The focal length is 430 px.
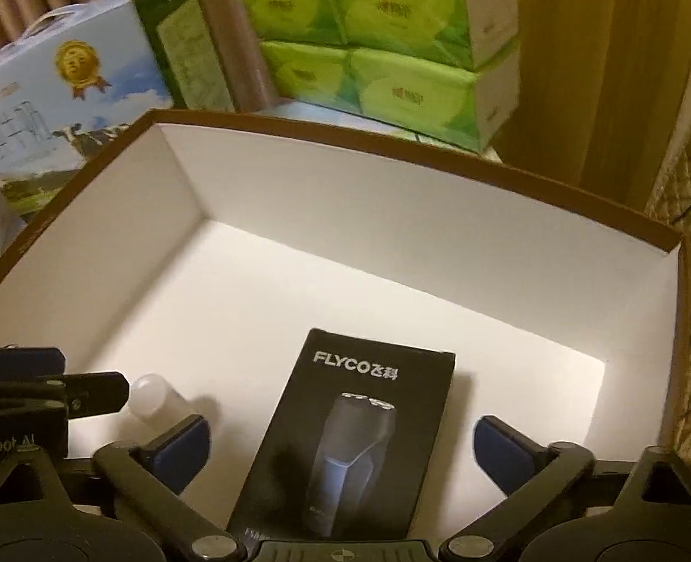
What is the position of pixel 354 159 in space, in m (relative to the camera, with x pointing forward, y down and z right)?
(0.228, -0.065, 0.005)

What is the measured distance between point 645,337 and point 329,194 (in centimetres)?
19.0

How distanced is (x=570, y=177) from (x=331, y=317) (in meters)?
0.56

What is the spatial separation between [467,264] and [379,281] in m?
0.08

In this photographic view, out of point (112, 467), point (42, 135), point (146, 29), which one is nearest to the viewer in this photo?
point (112, 467)

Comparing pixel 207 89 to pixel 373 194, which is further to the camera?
pixel 207 89

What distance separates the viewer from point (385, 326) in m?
0.28

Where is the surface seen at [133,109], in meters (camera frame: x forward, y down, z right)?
(0.326, -0.151, -0.180)

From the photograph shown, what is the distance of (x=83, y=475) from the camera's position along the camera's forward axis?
0.242 feet

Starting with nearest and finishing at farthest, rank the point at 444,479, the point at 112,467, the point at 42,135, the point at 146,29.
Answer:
the point at 112,467, the point at 444,479, the point at 146,29, the point at 42,135

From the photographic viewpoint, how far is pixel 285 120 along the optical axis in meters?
0.24

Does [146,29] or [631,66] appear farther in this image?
[631,66]

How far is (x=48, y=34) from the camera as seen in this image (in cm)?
26.9

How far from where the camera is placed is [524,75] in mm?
490

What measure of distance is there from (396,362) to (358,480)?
2.40 inches

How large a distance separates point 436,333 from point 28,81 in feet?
1.33

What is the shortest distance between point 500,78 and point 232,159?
0.24 meters

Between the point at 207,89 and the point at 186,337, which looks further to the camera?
the point at 207,89

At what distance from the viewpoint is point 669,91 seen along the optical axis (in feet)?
1.73

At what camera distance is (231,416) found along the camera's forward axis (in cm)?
25.8

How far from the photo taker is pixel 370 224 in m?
0.26

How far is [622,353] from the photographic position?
20.1cm

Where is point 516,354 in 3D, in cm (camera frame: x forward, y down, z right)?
(25.3, 4.4, 10.5)
